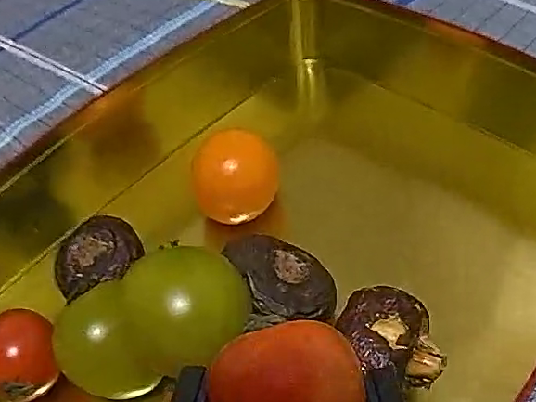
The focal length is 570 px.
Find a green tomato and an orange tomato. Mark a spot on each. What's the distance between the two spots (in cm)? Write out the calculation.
Green tomato: pixel (187, 301), depth ≈ 14.2 cm
Orange tomato: pixel (234, 171), depth ≈ 20.3 cm
Difference across the image ≈ 4.0 cm
Depth difference = 20.3 - 14.2 = 6.1 cm
Total distance = sqrt(difference across the image^2 + depth difference^2) = sqrt(4.0^2 + 6.1^2) = 7.3 cm
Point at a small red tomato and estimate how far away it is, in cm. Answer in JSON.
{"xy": [18, 363], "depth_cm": 16.4}
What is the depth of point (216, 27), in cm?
23.2
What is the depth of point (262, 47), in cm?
26.0
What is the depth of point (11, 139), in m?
0.28
